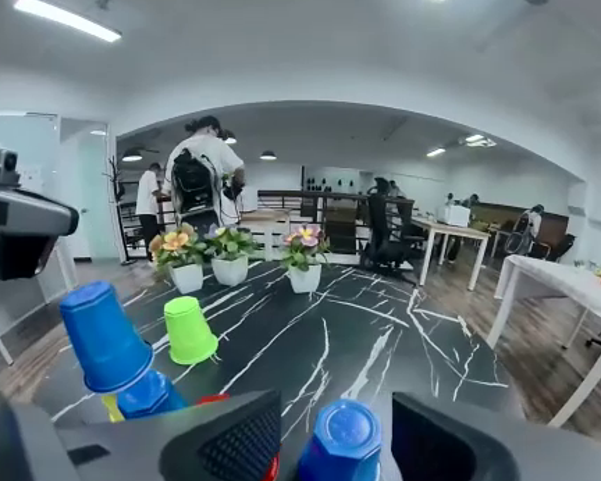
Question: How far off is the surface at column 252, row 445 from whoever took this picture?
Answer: 6.6 centimetres

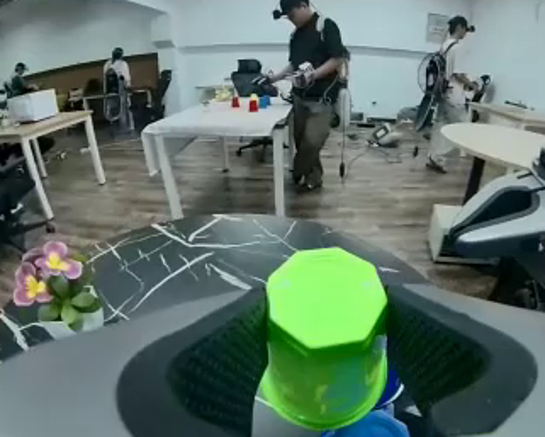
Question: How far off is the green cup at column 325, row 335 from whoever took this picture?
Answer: 8.8 centimetres

